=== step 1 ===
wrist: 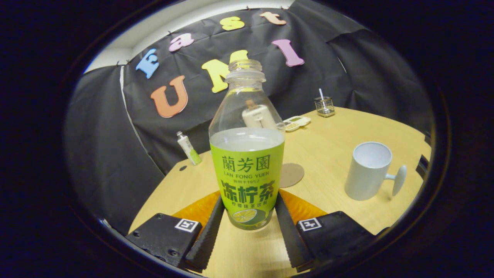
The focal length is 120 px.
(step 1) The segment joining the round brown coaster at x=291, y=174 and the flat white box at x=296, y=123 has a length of thirty-eight centimetres.
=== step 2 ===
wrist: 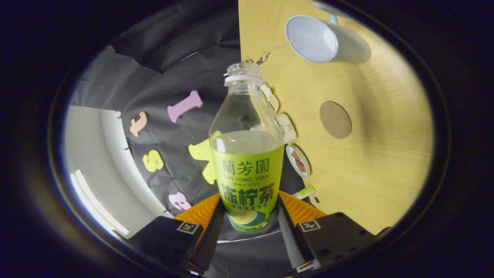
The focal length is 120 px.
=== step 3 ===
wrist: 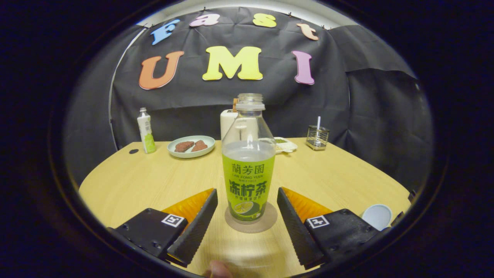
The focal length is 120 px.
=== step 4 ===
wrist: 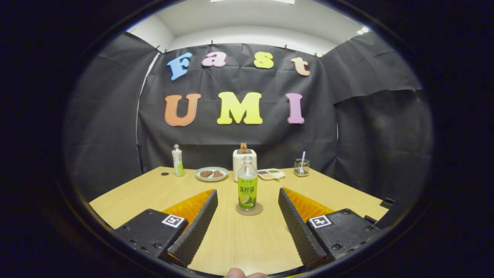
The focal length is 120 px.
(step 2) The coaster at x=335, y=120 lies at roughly twenty-six centimetres from the camera.
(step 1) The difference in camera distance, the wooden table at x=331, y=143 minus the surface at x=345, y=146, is five centimetres.
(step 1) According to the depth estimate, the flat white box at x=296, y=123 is sixty centimetres from the camera.
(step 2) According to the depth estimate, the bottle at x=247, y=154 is eight centimetres from the camera.
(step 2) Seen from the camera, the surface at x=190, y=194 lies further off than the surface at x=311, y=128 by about forty-five centimetres.
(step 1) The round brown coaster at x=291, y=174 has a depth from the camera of thirty centimetres.
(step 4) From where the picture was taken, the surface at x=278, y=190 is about fifty-one centimetres away.
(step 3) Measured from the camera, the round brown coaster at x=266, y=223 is sixteen centimetres away.
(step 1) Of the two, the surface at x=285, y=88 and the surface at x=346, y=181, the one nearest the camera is the surface at x=346, y=181.
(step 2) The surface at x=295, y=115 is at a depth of fifty-two centimetres.
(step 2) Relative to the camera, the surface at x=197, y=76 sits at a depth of seventy-one centimetres.
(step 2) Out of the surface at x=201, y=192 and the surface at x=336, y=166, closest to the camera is the surface at x=336, y=166.
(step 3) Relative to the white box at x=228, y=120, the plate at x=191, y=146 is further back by eleven centimetres.
